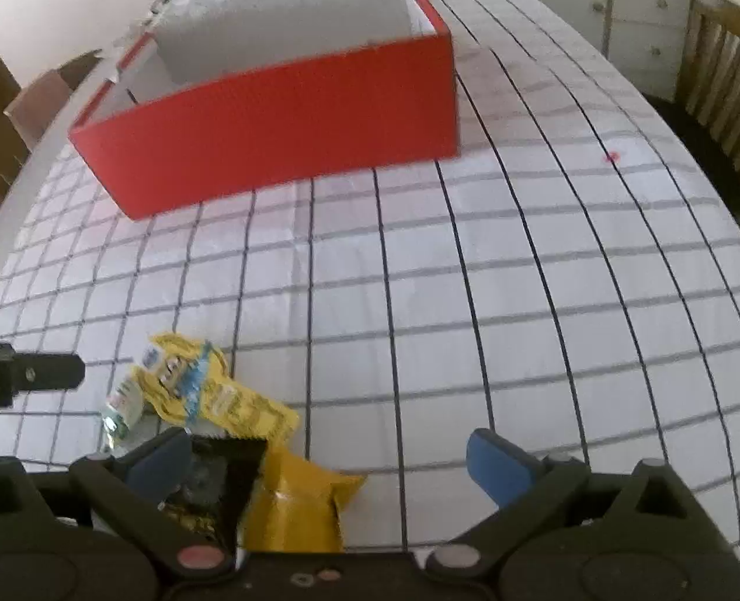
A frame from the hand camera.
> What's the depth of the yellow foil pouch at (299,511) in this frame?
167 mm
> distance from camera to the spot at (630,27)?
683 mm
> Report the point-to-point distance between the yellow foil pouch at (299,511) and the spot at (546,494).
126 mm
